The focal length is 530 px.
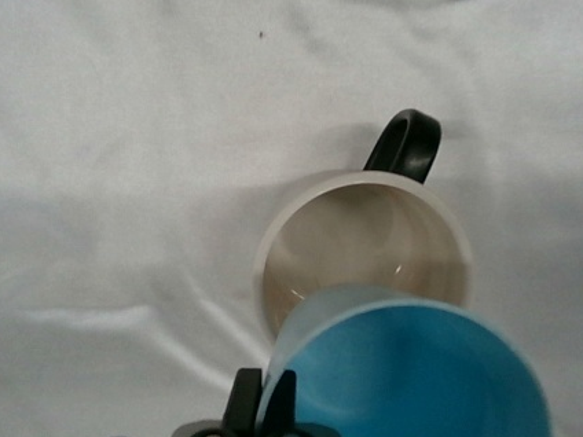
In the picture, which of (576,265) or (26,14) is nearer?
(26,14)

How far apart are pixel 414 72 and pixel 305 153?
7.4 centimetres

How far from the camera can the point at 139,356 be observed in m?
0.309

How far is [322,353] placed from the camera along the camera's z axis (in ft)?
0.667

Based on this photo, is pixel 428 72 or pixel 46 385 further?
pixel 46 385

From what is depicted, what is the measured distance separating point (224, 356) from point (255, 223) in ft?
0.264

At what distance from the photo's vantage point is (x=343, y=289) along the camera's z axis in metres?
0.199

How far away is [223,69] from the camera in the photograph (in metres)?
0.287

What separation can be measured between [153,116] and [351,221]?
4.81 inches

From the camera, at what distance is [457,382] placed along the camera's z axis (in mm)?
181

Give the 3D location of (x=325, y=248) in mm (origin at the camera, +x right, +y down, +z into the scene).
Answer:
(19, 16, 295)

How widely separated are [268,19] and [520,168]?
162 mm

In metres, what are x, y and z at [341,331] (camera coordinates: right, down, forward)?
(0.019, 0.043, 0.204)

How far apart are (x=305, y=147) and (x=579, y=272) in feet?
0.578

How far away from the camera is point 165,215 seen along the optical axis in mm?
298

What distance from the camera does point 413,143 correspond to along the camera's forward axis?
0.849 ft

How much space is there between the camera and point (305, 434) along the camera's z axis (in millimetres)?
121

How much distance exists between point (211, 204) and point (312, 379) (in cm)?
12.9

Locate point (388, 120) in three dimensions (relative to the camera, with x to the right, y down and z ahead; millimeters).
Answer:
(53, -54, 293)

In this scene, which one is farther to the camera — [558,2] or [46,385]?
[46,385]

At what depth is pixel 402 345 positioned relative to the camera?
20.0 cm
